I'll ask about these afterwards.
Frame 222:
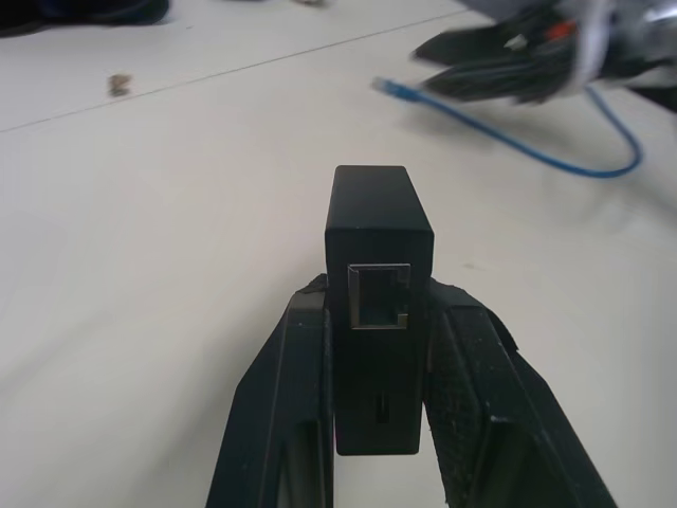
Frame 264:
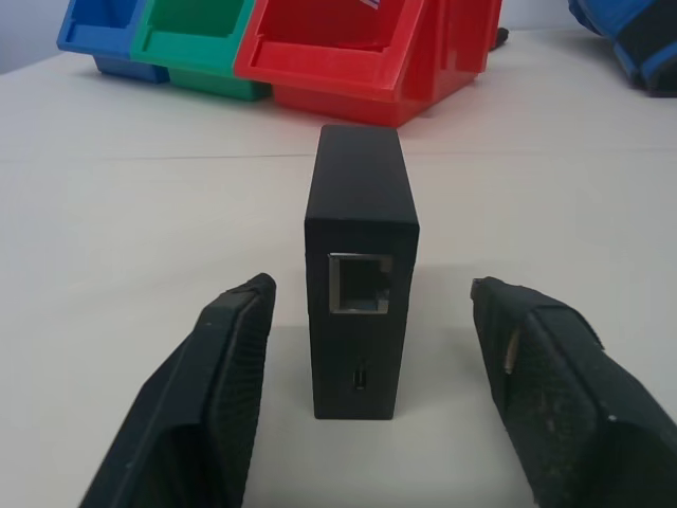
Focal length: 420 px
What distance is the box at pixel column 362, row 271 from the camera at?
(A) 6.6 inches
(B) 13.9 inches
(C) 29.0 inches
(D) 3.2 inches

(D)

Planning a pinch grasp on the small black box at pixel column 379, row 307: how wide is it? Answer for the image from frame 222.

0.7 inches.

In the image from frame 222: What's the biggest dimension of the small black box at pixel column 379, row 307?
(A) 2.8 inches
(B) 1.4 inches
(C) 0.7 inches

(A)

